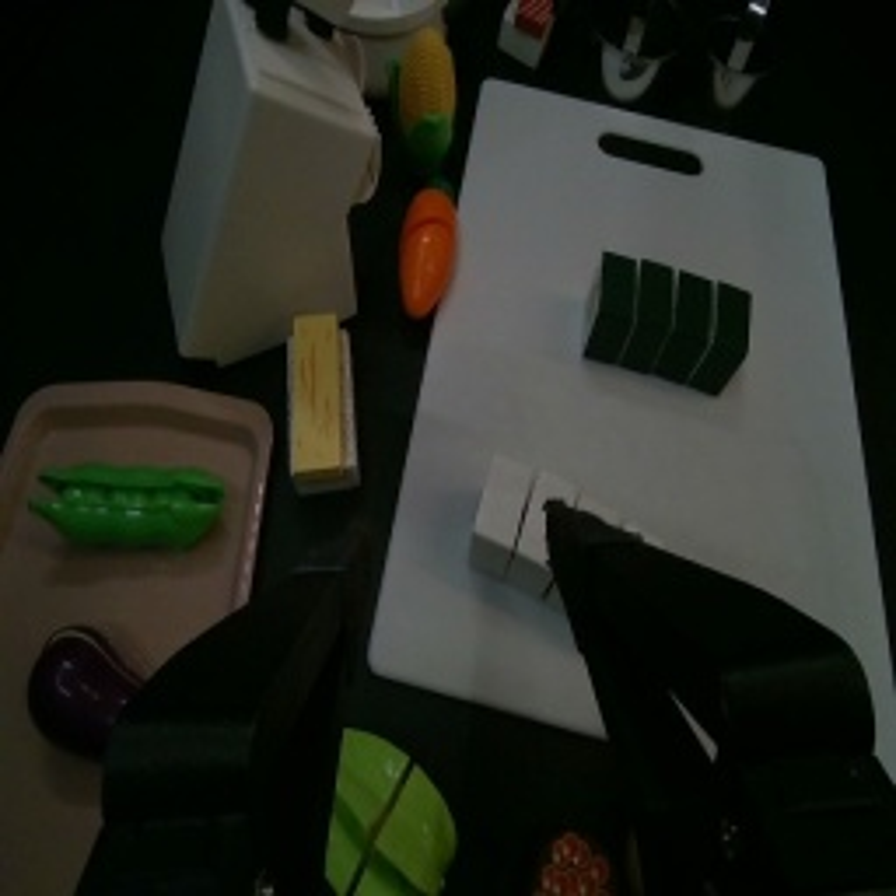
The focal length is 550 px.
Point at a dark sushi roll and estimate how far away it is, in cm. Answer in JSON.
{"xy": [673, 316], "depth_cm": 32.5}
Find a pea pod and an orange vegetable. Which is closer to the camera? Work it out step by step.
Pea pod: pixel (134, 502), depth ≈ 29.6 cm
Orange vegetable: pixel (425, 253), depth ≈ 35.0 cm
Comparison: 29.6 < 35.0
Closer: pea pod
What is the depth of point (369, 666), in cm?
29.7
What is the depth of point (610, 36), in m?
0.442
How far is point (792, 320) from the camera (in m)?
0.378
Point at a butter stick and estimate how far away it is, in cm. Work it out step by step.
Location: (323, 397)
Opposite edges: (288, 405), (351, 401)
Size in pixels = √((351 - 288)² + (405 - 401)²) = 63 px
True size ≈ 3.5 cm
Distance from the camera = focal length × true size / size in pixels = 550 × 3.5 / 63 = 30.6 cm
